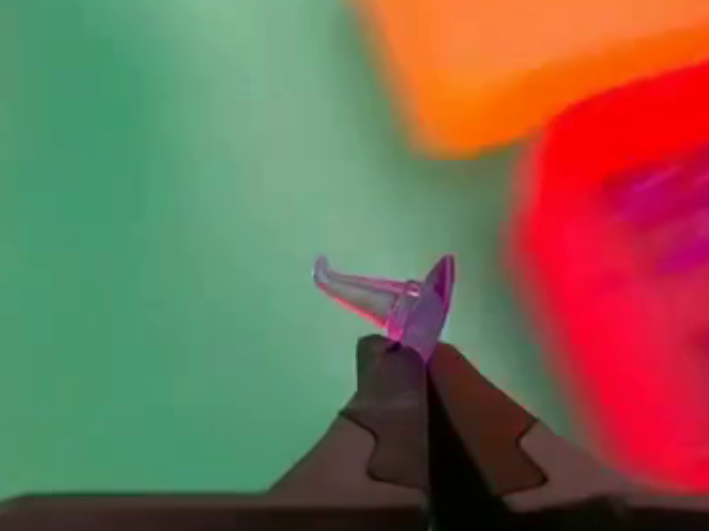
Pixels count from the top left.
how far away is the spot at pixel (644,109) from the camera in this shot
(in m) about 0.203 meters
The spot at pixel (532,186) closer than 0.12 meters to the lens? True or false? false
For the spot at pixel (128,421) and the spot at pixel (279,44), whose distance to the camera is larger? the spot at pixel (279,44)
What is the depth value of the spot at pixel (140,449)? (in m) about 0.215 meters
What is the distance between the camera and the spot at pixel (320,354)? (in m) about 0.229 meters
